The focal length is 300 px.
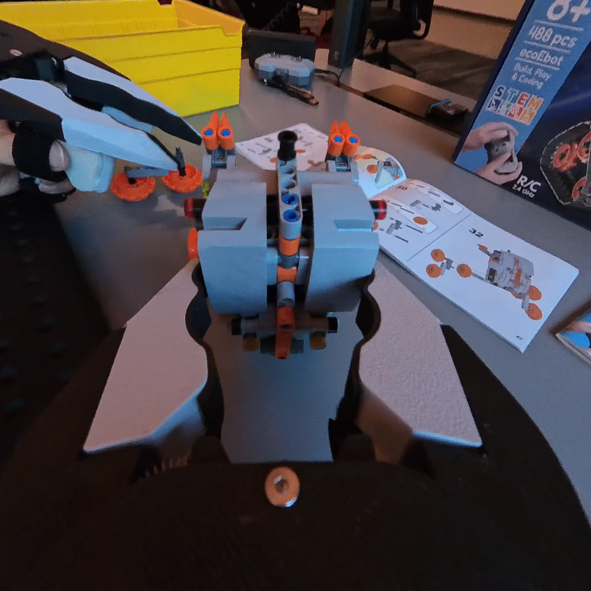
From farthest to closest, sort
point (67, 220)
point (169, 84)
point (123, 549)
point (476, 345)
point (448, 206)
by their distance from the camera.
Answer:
1. point (169, 84)
2. point (448, 206)
3. point (67, 220)
4. point (476, 345)
5. point (123, 549)

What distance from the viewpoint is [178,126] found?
0.211 metres

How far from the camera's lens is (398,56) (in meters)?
3.331

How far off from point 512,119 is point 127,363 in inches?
16.12

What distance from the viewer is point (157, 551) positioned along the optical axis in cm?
4.5

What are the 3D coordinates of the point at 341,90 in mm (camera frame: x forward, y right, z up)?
(527, 85, 378)

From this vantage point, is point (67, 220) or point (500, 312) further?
point (67, 220)

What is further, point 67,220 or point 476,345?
point 67,220

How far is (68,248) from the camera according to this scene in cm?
23.2

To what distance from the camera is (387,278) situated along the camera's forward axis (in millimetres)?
113

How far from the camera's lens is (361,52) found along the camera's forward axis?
6.652 feet

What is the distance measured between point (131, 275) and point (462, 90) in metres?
3.636

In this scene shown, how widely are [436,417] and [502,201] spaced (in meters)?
0.356

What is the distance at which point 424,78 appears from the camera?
2.923 metres

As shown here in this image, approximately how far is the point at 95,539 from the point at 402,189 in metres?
0.350

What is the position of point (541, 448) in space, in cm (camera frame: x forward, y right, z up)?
(6.2, 4.9, -3.0)

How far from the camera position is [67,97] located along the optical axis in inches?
6.84

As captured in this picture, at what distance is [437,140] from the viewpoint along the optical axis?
0.418 meters

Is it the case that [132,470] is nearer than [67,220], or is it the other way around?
[132,470]

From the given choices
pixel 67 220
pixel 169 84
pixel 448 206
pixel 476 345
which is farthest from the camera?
pixel 169 84

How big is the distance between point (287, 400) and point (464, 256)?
0.203m

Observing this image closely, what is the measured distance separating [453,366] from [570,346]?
0.208 meters

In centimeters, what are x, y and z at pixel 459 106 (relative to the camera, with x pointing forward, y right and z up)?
(48.1, 27.1, 31.3)
